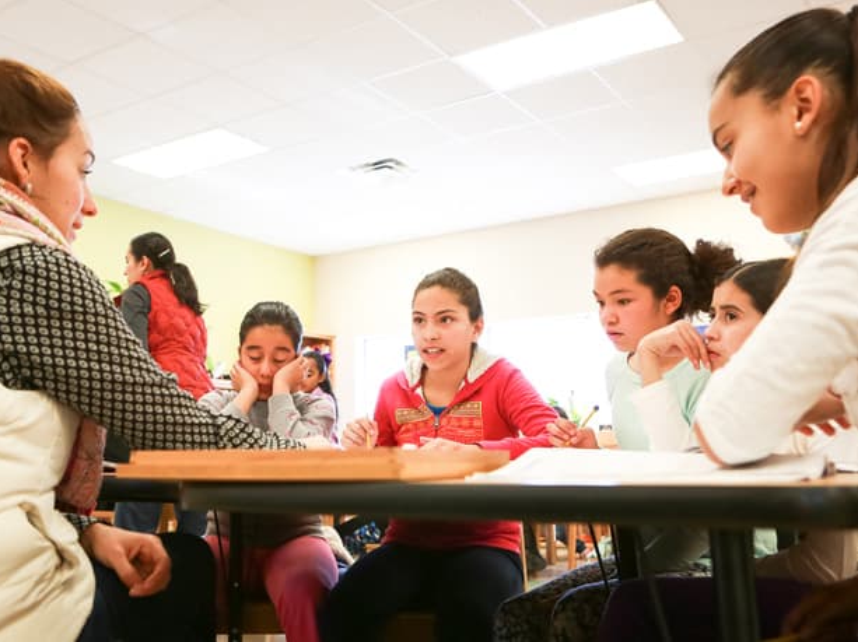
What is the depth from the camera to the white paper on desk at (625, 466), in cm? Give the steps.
Edges: (469, 477), (824, 475)
Actual size across the line of sight ≈ 27.7 cm
Size in pixels = √((824 − 469)² + (477 − 475)²) = 355 px
Focal length ≈ 800 px
Depth = focal length × actual size ÷ size in pixels = 800 × 27.7 ÷ 355 = 62.4 cm
